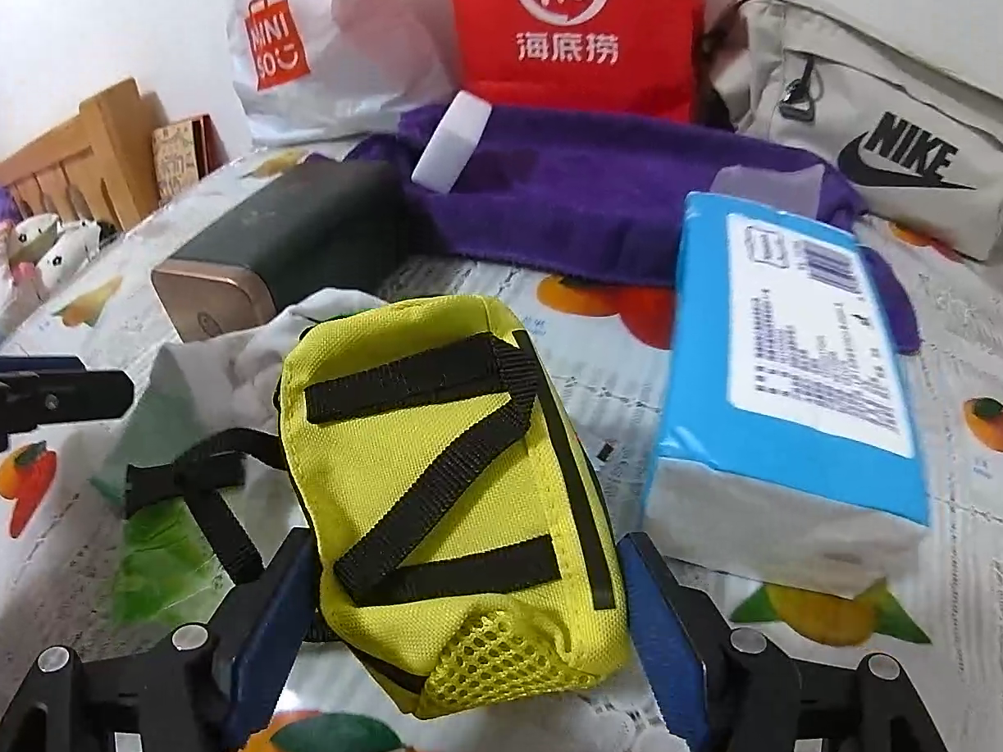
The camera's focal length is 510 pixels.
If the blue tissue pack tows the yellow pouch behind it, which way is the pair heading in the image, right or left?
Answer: Right
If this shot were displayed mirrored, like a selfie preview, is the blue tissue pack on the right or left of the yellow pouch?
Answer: Left
